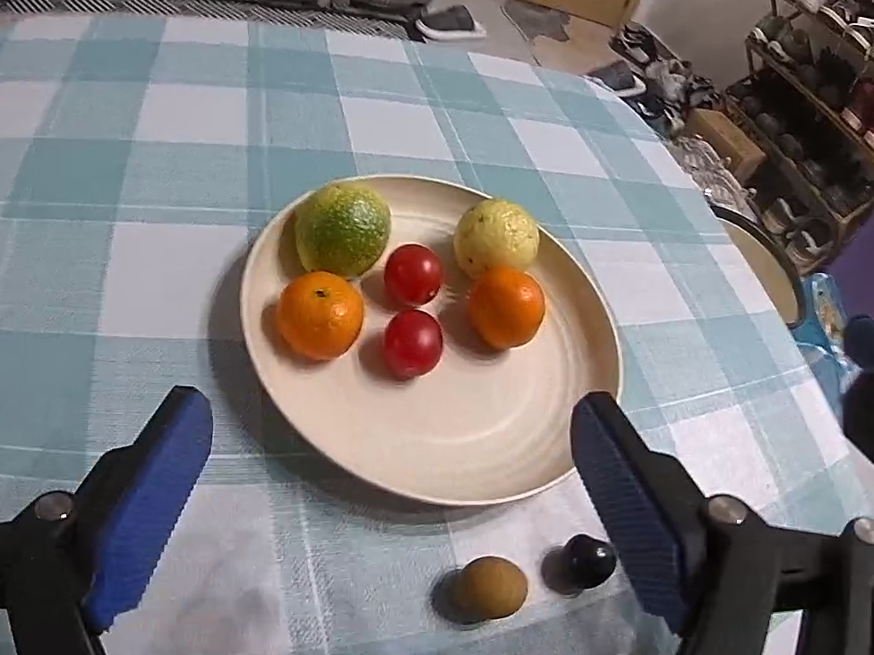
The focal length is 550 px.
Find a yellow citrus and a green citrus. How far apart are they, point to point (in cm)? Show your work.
Yellow citrus: at (496, 237), depth ≈ 31.8 cm
Green citrus: at (344, 230), depth ≈ 29.0 cm
Gap across the image ≈ 8.6 cm
Depth gap = 31.8 - 29.0 = 2.8 cm
Distance = √(gap across the image² + depth gap²) = √(8.6² + 2.8²) = 9.0 cm
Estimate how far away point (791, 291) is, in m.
0.83
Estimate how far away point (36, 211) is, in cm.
29.6
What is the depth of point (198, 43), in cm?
47.5
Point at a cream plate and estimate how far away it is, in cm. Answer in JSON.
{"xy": [478, 447], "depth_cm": 27.1}
